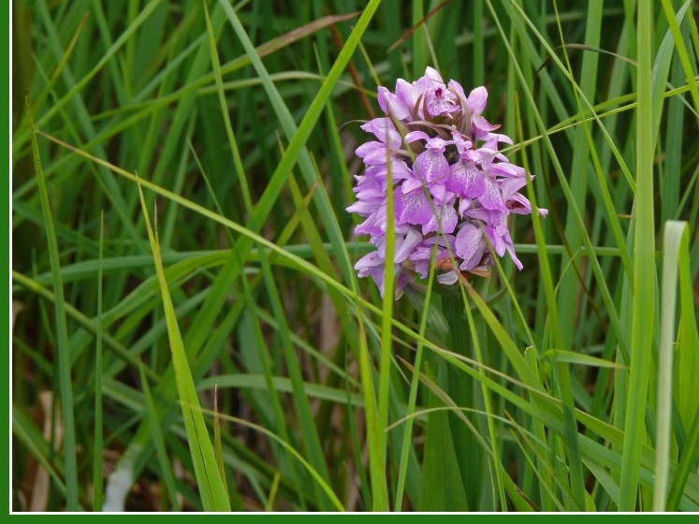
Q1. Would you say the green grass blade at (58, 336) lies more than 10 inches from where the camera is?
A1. yes

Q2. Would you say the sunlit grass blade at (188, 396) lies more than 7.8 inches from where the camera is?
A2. yes

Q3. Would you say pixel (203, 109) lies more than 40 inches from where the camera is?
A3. no

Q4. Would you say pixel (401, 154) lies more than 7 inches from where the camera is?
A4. yes

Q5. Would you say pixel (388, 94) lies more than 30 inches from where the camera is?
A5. no

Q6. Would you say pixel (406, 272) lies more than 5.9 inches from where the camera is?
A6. yes

